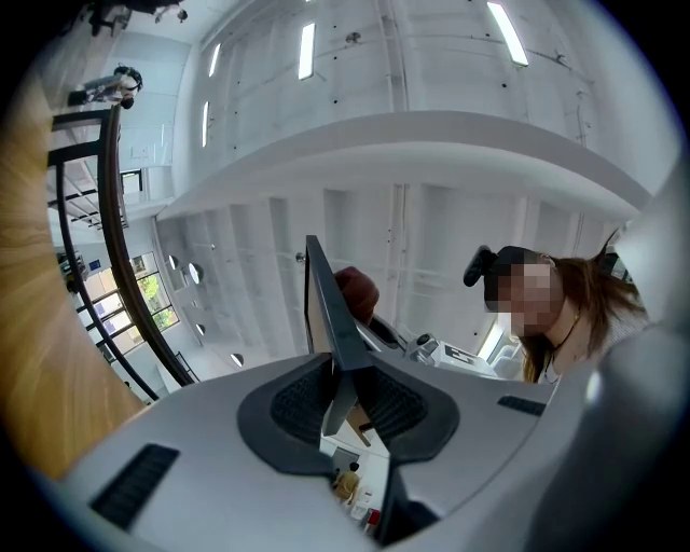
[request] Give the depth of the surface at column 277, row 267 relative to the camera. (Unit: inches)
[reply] 146.6in
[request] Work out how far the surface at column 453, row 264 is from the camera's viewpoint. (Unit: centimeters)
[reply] 211.3cm
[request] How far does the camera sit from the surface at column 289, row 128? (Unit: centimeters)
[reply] 253.2cm
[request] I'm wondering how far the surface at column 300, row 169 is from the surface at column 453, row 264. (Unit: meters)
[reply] 2.320m
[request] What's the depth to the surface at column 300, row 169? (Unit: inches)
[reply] 57.4in
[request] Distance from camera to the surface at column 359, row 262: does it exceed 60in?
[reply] yep
